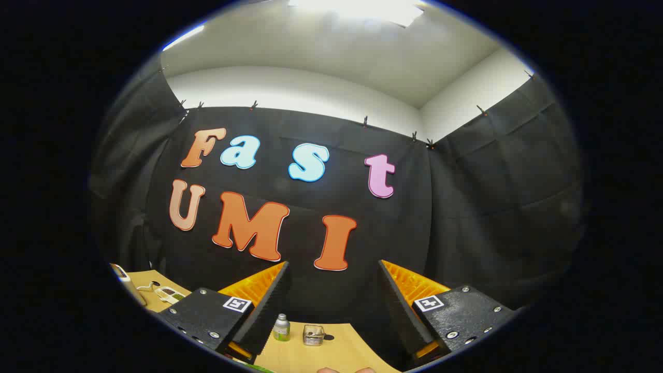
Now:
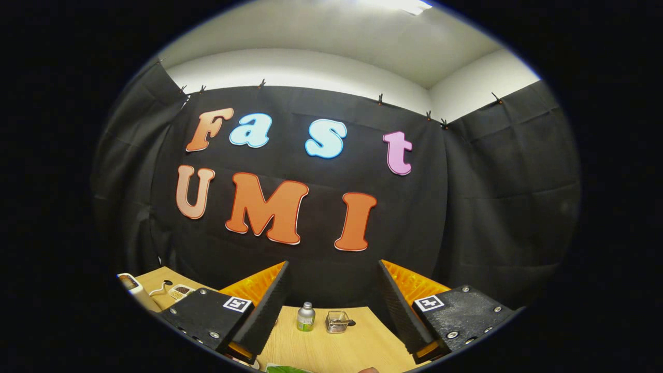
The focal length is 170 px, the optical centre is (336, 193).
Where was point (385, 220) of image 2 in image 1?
[365, 242]
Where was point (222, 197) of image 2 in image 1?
[210, 213]
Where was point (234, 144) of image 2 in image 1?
[224, 164]
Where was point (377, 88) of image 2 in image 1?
[364, 110]
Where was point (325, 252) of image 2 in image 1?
[304, 270]
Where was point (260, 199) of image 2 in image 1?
[244, 218]
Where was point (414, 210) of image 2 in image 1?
[396, 231]
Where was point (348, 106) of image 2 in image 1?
[332, 130]
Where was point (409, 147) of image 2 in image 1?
[391, 170]
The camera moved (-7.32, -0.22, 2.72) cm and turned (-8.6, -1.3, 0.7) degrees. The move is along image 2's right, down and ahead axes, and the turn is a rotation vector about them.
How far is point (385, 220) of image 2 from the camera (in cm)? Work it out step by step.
Same point in image 1: (365, 242)
Lens distortion: too large to triangulate
Estimated depth ≈ 76.5 cm
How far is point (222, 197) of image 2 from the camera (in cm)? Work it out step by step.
Same point in image 1: (210, 213)
Lens distortion: too large to triangulate
Estimated depth ≈ 67.4 cm
